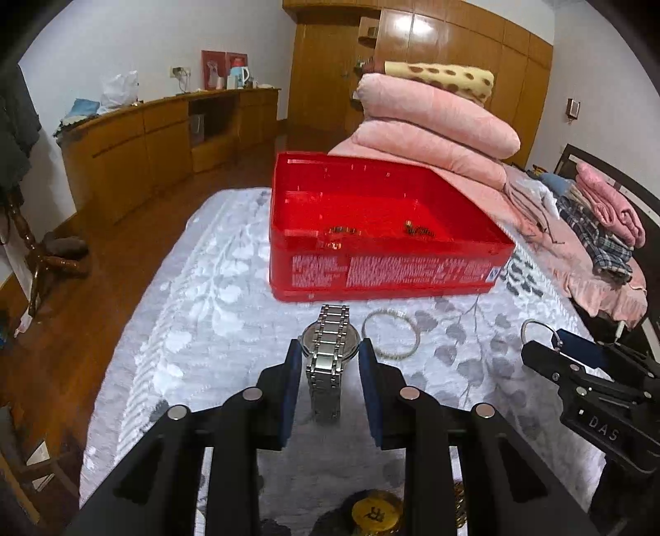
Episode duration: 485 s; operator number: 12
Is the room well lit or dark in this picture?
The room is well lit, and most things in it are easy to make out.

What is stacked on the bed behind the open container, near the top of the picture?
It is a stack of folded pink bedding with a yellowish spotted roll on top.

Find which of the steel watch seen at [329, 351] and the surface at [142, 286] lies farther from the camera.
The surface at [142, 286].

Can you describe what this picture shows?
A two-jawed gripper is at a metal-band watch on a pale leaf-patterned cover, with a red plastic box behind it and a bedroom with wooden furniture and folded bedding in the background.

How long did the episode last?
The episode lasted 485 s.

